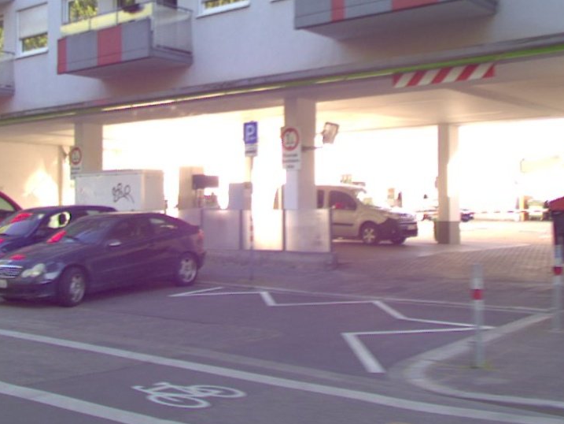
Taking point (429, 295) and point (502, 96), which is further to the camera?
point (502, 96)

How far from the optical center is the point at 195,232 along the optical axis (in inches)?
575

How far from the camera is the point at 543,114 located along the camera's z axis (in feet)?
73.3

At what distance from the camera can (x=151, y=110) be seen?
20.1m

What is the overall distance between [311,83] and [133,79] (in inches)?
219

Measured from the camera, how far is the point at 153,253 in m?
13.6

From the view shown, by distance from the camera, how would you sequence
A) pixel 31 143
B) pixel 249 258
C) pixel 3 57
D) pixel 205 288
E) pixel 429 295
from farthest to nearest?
pixel 31 143 → pixel 3 57 → pixel 249 258 → pixel 205 288 → pixel 429 295

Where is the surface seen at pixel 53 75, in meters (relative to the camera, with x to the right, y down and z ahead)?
(-6.54, -3.79, 21.92)

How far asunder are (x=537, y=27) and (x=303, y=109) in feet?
19.5

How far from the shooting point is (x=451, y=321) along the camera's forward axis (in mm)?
10140

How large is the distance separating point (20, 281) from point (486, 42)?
8.64 metres

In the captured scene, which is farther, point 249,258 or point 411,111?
point 411,111

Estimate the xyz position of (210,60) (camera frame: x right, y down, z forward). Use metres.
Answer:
(-1.68, -3.43, 18.17)

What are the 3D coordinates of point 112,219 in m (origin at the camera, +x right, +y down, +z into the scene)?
(-2.94, 0.12, 13.33)

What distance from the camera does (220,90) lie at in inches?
685

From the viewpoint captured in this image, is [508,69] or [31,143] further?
[31,143]

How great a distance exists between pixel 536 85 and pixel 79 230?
33.2ft

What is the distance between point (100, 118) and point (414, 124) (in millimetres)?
9609

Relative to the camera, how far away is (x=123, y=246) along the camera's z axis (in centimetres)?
1314

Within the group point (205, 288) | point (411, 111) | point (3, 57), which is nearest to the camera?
point (205, 288)

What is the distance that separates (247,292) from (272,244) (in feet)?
13.5

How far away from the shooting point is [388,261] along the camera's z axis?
57.4 ft

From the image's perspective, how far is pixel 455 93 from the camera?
17.9 meters
